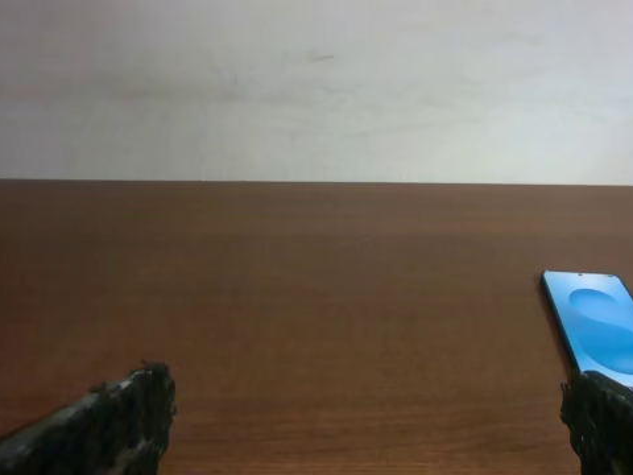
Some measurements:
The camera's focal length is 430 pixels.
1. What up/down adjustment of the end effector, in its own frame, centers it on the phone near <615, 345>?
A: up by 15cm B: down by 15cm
B
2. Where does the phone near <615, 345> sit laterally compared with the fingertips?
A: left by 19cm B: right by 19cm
B
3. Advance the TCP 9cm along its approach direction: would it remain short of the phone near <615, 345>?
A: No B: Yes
B
